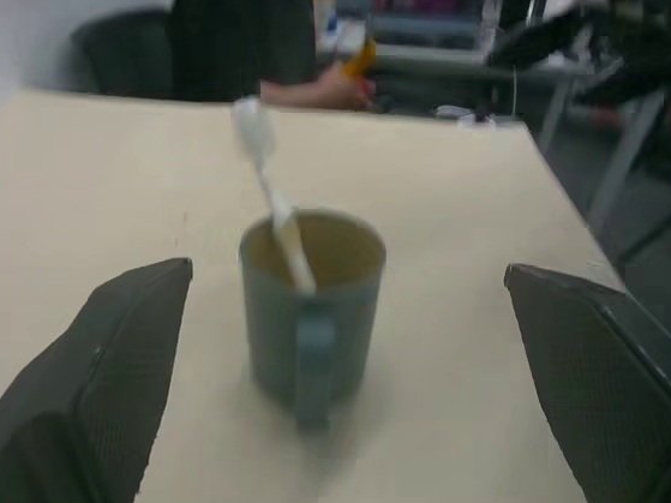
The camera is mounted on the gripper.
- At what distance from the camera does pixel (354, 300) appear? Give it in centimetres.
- ~25 cm.
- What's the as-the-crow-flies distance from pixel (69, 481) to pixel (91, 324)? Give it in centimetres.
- ~2 cm.
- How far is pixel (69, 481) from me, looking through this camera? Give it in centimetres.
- ~6 cm.
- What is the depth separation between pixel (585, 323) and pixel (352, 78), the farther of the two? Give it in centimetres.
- ~89 cm.
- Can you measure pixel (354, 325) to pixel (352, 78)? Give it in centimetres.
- ~81 cm.
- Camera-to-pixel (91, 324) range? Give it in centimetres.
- ~7 cm.
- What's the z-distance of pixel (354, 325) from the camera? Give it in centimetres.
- ~26 cm.
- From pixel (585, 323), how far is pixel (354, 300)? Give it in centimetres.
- ~17 cm.
